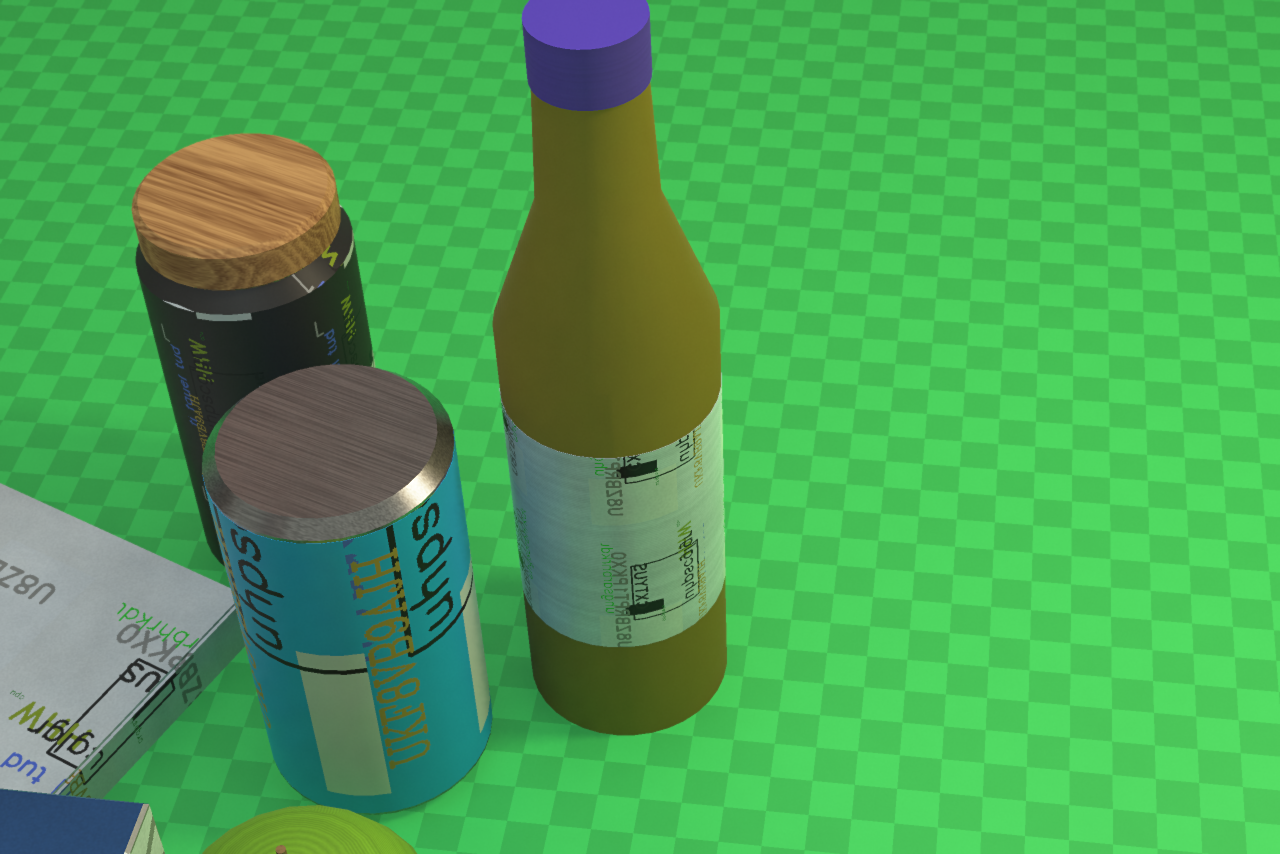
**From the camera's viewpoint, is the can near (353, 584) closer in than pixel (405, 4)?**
Yep

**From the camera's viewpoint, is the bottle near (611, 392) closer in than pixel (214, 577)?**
Yep

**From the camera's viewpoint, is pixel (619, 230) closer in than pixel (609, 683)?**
Yep

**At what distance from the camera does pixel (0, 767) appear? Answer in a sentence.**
The depth of pixel (0, 767) is 0.623 m.

